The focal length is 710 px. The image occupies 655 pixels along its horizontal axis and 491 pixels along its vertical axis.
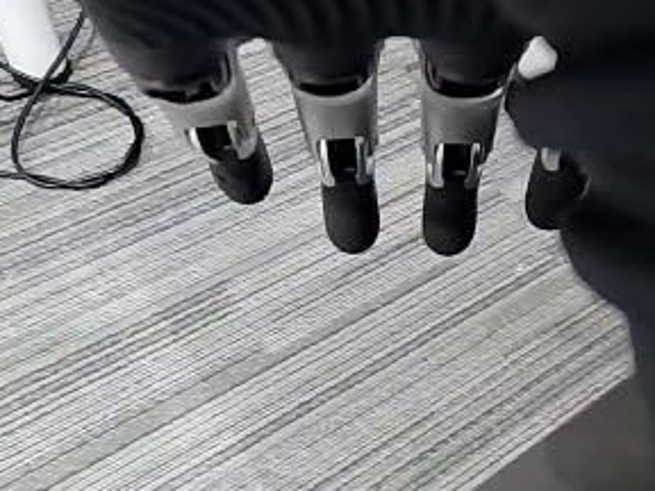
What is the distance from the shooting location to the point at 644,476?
0.171 m

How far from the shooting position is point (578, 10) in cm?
6.1

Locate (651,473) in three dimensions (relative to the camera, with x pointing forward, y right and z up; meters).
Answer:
(0.169, 0.083, -0.058)

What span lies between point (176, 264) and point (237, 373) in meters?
0.135

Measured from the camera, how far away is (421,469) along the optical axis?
0.670 metres

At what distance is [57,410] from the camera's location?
698mm

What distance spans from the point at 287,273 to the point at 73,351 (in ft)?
0.720

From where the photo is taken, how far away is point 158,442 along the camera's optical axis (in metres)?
0.684

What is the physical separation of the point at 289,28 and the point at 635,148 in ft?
0.147

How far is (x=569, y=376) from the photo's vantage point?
721mm

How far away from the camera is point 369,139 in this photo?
17.4 cm

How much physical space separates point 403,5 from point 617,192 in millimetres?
33

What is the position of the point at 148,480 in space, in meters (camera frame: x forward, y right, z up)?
(0.667, -0.164, -0.219)

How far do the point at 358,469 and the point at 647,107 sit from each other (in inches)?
25.84

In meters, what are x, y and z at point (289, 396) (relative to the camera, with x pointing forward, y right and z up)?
(0.713, -0.038, -0.153)

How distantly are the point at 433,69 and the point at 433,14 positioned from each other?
43mm

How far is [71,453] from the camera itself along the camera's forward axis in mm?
680

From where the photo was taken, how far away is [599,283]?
7.6 centimetres
